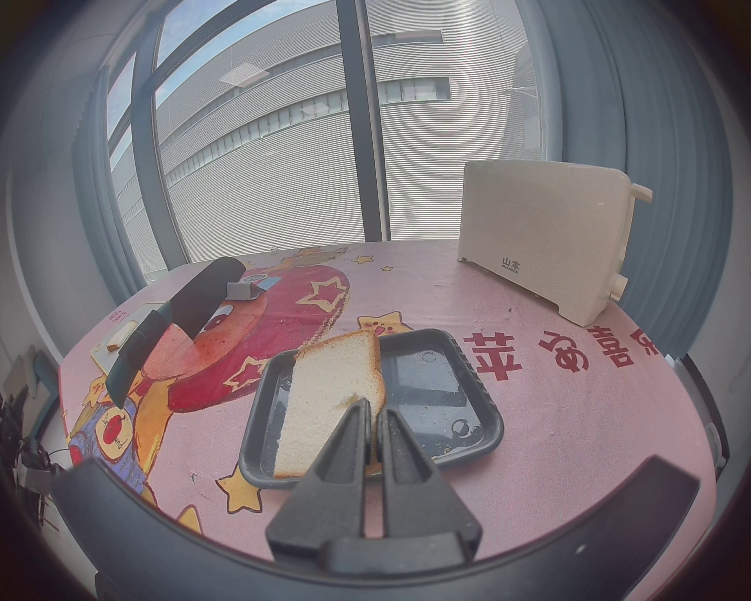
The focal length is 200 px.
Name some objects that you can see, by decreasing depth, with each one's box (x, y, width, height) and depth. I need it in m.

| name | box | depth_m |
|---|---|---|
| small gray box | [226, 282, 36, 18] | 0.277 |
| dark gray plastic tray | [239, 329, 265, 160] | 0.146 |

